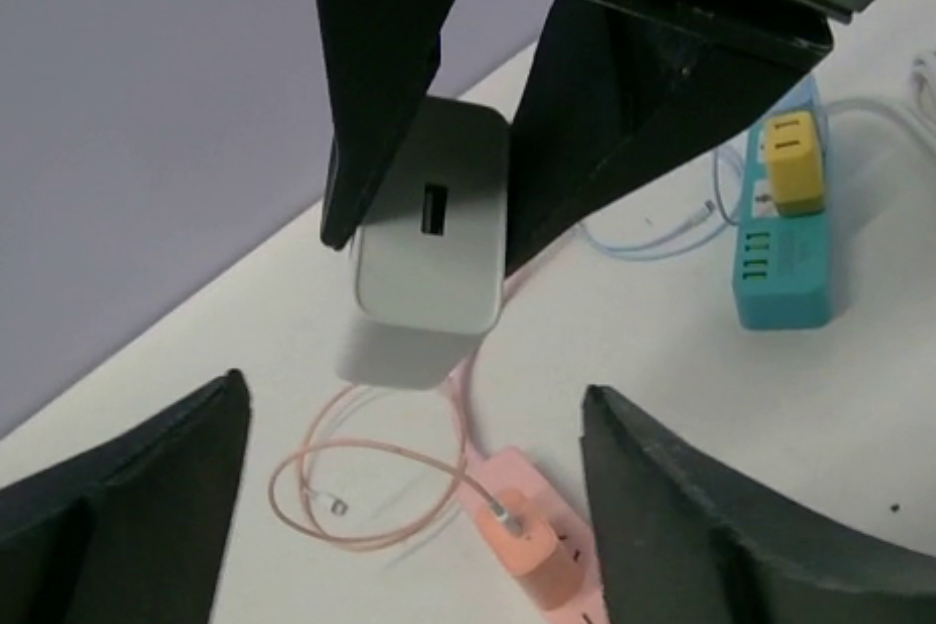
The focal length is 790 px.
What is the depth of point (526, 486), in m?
0.42
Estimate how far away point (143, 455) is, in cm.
10.2
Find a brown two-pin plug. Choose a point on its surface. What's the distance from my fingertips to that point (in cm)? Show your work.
Where the fingertips would meet: pixel (414, 398), depth ≈ 14.9 cm
Brown two-pin plug: pixel (536, 560), depth ≈ 34.0 cm
Ahead = object depth − fingertip depth = 34.0 − 14.9 = 19.1 cm
Right of the fingertips ≈ 4.5 cm
Down from the fingertips ≈ 9.3 cm
Total distance = √(ahead² + right² + down²) = √(19.1² + 4.5² + 9.3²) = 21.7 cm
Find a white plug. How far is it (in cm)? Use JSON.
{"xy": [429, 250], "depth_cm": 16.0}
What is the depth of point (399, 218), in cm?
16.2
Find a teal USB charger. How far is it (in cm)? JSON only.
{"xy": [782, 278], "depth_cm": 43.3}
